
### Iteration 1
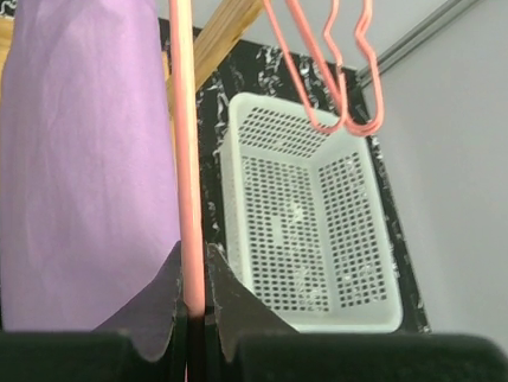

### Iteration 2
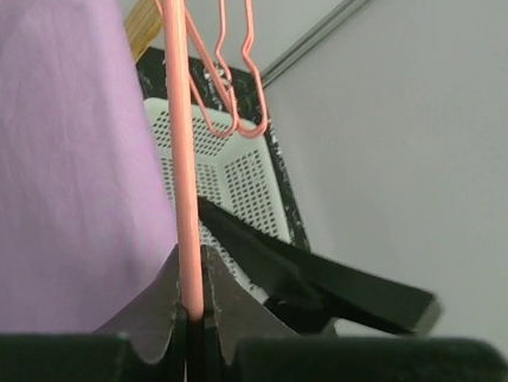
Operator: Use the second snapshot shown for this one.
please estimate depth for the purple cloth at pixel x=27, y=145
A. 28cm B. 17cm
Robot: B.
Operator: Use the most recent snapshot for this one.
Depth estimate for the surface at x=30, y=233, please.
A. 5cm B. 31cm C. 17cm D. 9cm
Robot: C.

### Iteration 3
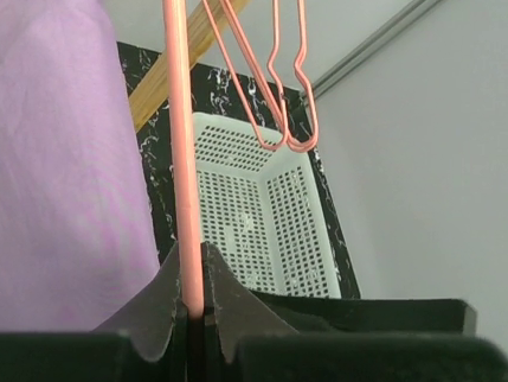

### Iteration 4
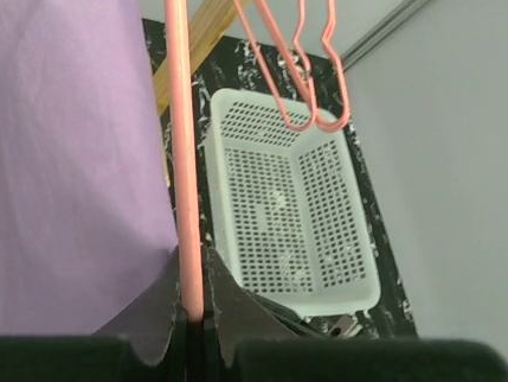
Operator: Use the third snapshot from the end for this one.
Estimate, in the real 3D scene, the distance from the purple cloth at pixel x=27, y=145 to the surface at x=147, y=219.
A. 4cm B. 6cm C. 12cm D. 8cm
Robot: B.

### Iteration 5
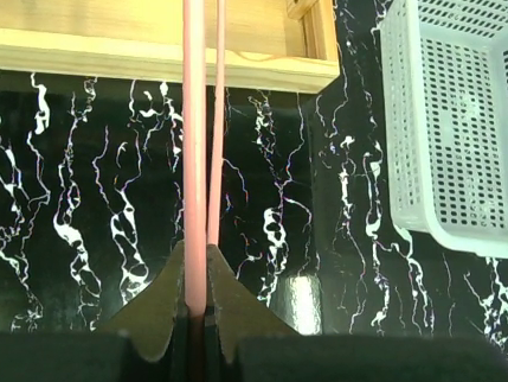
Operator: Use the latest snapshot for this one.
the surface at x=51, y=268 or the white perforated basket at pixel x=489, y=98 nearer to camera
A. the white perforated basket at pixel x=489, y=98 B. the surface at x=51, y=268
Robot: B.

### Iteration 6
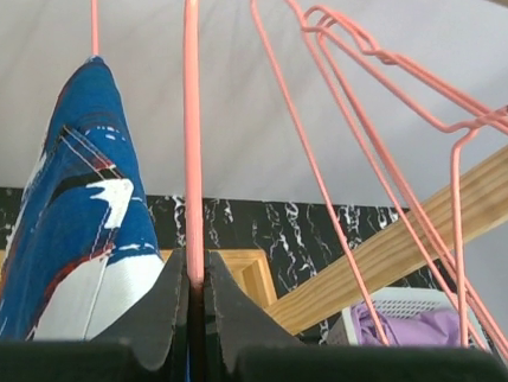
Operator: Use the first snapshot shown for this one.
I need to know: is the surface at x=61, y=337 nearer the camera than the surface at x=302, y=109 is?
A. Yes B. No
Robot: A.
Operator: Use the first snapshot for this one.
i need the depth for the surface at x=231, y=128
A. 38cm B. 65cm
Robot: B.
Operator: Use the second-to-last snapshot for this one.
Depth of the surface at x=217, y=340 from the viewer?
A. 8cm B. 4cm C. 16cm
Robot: A.
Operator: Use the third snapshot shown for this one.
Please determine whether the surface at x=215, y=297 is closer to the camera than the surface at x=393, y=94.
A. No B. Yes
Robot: B.
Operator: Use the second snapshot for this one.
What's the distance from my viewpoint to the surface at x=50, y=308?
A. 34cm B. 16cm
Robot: B.
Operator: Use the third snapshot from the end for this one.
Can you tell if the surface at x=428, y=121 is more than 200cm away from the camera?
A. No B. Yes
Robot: A.
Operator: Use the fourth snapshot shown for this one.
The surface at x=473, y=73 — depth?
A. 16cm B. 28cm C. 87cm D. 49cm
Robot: C.
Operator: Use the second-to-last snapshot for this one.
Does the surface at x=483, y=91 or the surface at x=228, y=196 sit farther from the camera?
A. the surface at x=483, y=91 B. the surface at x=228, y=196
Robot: A.
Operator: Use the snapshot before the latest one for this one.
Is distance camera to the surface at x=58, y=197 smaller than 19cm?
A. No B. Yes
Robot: A.
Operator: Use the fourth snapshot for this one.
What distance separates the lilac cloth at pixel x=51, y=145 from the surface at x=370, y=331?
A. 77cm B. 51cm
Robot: A.
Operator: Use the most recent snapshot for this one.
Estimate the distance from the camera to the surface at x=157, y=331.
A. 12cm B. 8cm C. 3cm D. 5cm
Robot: B.
